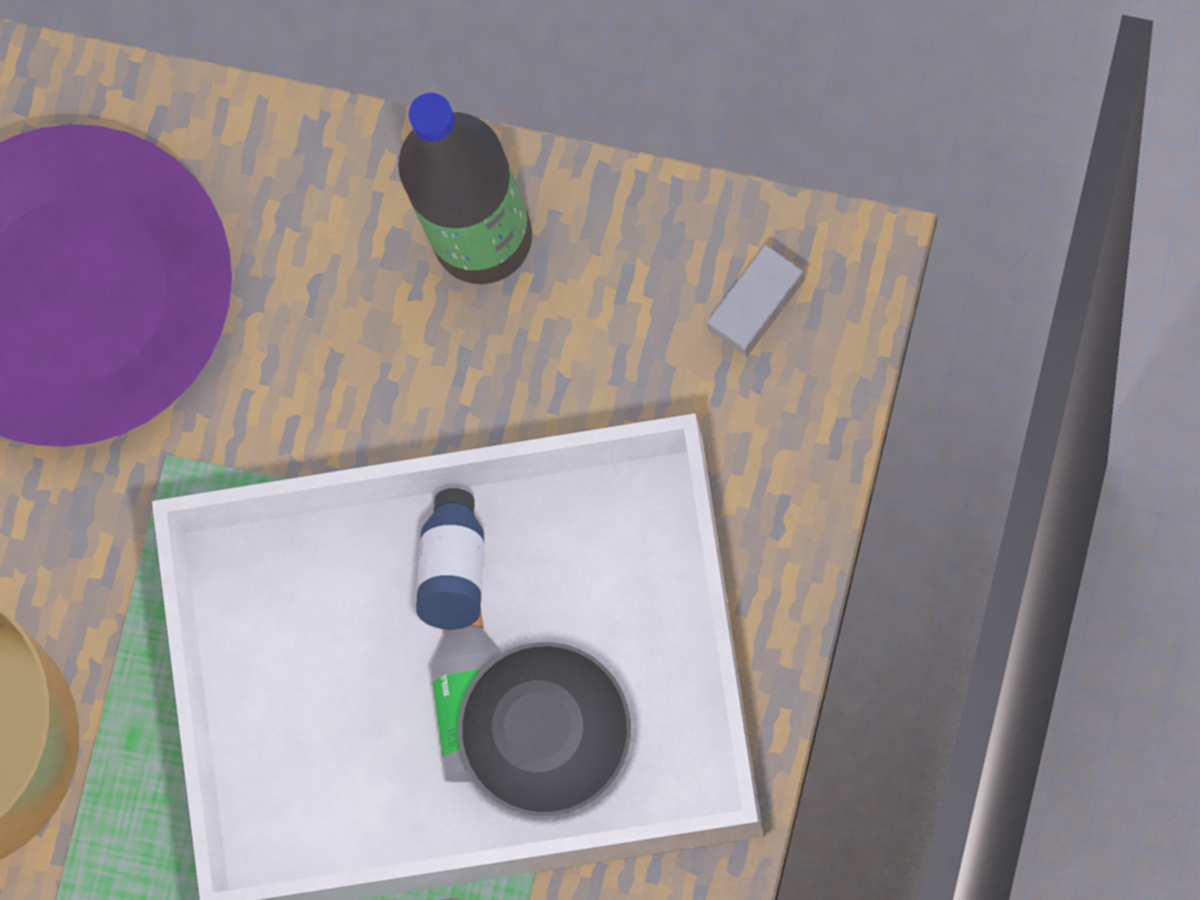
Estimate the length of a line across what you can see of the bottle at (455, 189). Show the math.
True span: about 7.4 cm
Edge pixels: (414, 208), (509, 165)
Apparent span = sqrt((509 - 414)^2 + (208 - 165)^2) = 104 px
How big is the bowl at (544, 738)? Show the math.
True span: about 12.3 cm
Edge pixels: (544, 642), (544, 815)
Apparent span = 815 - 642 = 173 px
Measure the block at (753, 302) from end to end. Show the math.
True span: about 7.6 cm
Edge pixels: (725, 341), (786, 260)
Apparent span = sqrt((786 - 725)^2 + (341 - 260)^2) = 101 px
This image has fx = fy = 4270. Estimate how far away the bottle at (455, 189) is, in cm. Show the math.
Distance = focal length * true span / apparent span = 4270 * 7.4 / 104 = 303.8 cm
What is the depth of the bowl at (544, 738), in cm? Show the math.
Distance = focal length * true span / apparent span = 4270 * 12.3 / 173 = 303.6 cm
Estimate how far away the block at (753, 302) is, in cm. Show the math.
Distance = focal length * true span / apparent span = 4270 * 7.6 / 101 = 321.3 cm
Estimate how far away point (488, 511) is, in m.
3.152
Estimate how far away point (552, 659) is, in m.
3.046
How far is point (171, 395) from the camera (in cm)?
317.8
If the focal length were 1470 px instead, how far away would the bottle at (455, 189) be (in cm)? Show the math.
Distance = focal length * true span / apparent span = 1470 * 7.4 / 104 = 104.6 cm
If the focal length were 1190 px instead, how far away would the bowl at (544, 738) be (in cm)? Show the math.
Distance = focal length * true span / apparent span = 1190 * 12.3 / 173 = 84.6 cm
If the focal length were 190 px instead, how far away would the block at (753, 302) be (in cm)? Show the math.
Distance = focal length * true span / apparent span = 190 * 7.6 / 101 = 14.3 cm
